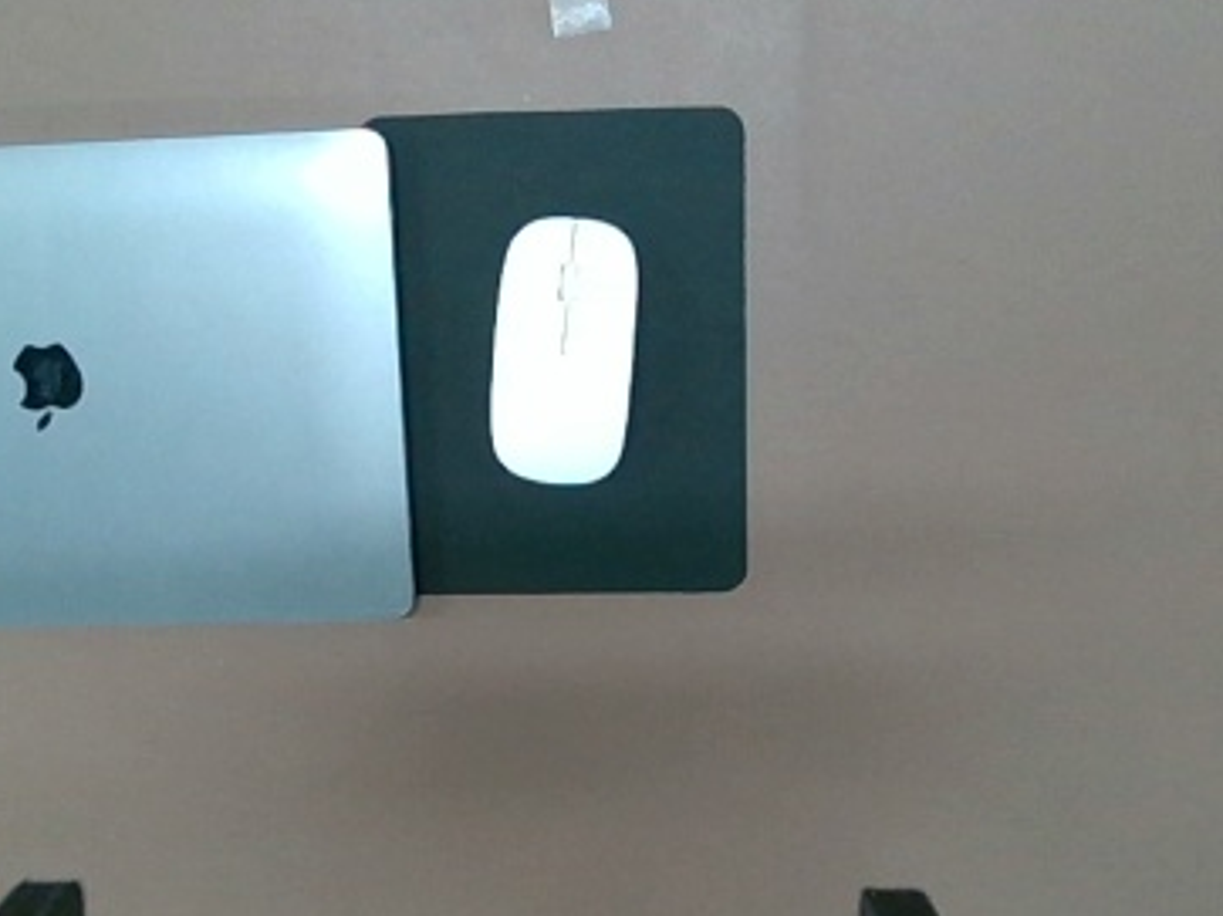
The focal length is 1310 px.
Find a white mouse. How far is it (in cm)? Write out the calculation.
Pixel: (565, 309)
Edge pixels: (555, 485), (572, 218)
Size in pixels = sqrt((572 - 555)^2 + (485 - 218)^2) = 268 px
Actual size ≈ 11.3 cm
Depth = focal length * actual size / size in pixels = 1310 * 11.3 / 268 = 55.2 cm
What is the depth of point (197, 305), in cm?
55.4
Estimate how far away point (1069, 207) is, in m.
0.54
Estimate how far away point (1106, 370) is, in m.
0.55
